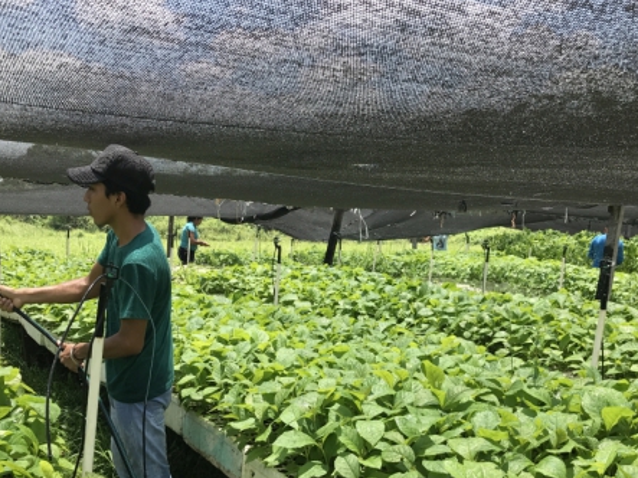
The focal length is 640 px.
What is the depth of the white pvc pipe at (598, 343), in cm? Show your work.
Edges: (603, 309), (594, 370)
Actual span ≈ 34.1 cm
Span in pixels = √((603 − 594)² + (370 − 309)²) = 62 px
Depth = focal length × actual span / span in pixels = 640 × 34.1 / 62 = 352.0 cm
